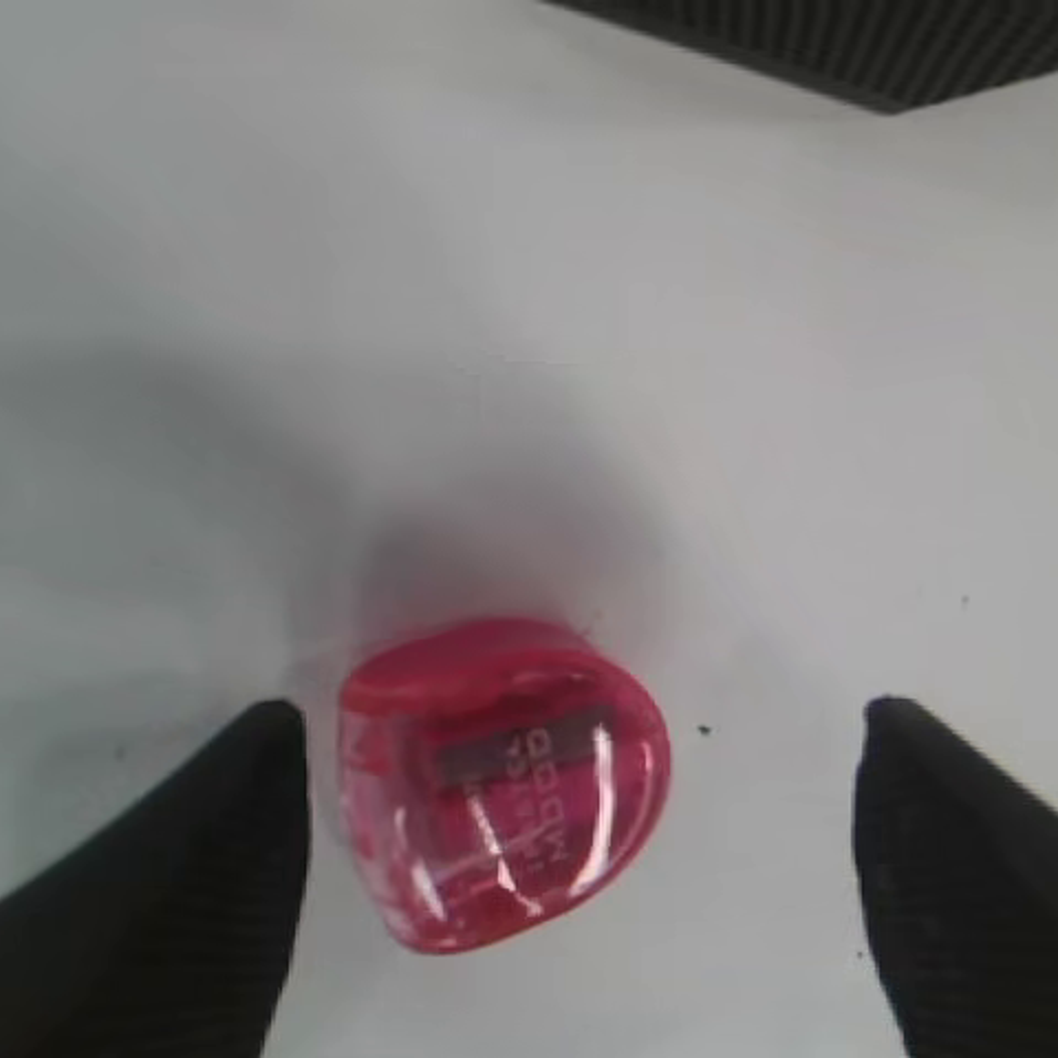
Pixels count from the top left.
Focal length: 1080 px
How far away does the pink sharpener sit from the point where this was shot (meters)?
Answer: Looking through the camera, the pink sharpener is about 0.132 m away.
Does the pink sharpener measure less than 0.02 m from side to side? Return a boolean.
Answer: false
